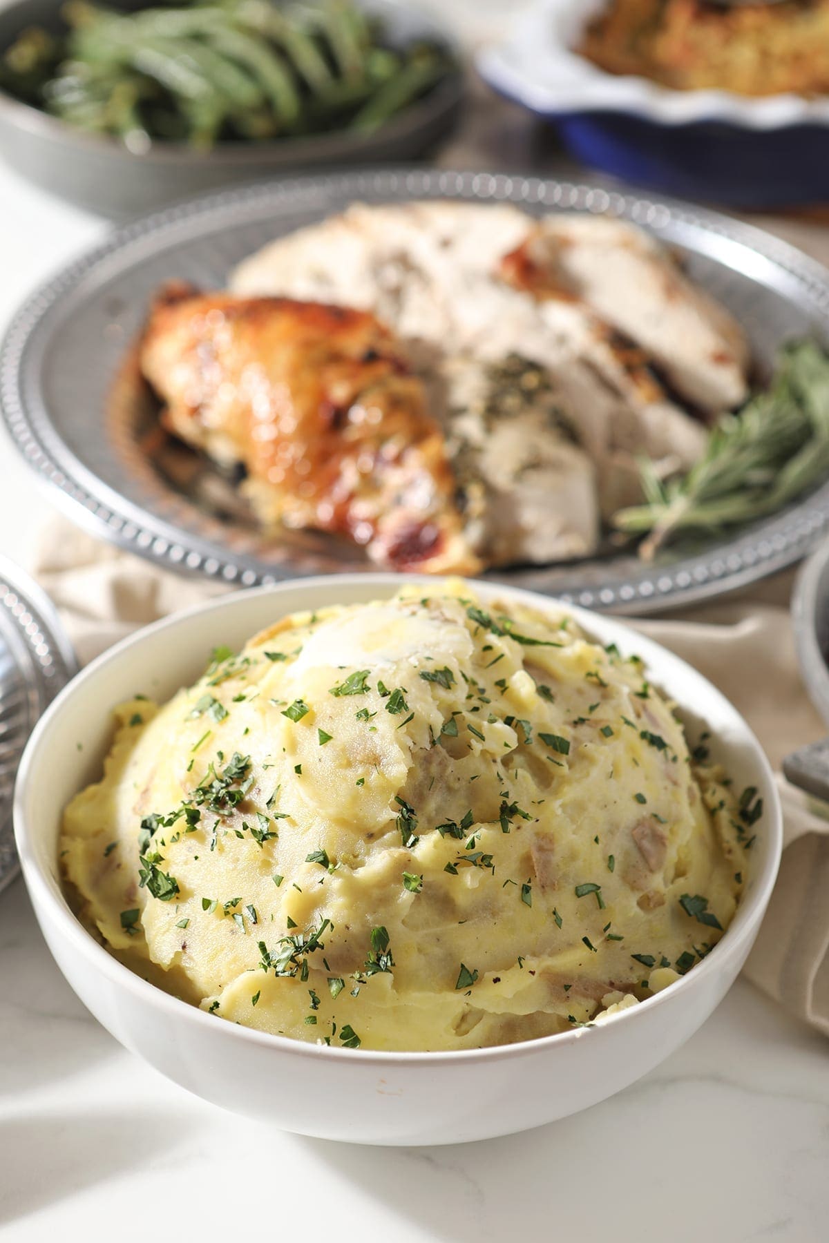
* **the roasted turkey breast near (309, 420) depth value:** 73.0 centimetres
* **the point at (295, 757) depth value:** 47.4 centimetres
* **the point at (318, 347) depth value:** 74.3 centimetres
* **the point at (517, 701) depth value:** 48.9 centimetres
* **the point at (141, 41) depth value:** 100.8 centimetres
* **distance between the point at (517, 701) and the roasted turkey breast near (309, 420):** 26.9 centimetres
